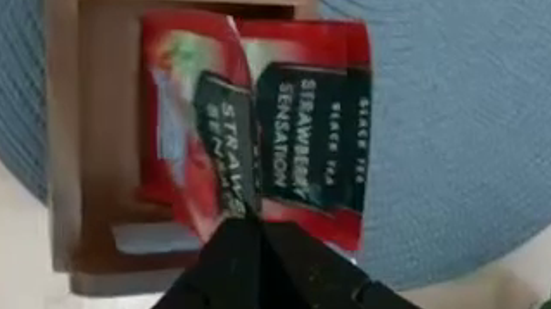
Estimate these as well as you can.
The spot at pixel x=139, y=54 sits 166 millimeters from the camera.
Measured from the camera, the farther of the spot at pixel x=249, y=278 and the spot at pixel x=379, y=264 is the spot at pixel x=379, y=264.
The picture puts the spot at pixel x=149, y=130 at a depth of 168 millimeters.
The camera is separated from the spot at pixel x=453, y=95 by 262 millimeters.
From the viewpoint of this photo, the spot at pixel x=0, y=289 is 203 millimeters away.
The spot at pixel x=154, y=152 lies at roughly 172 millimeters from the camera.
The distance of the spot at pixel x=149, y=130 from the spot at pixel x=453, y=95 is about 151 millimeters.
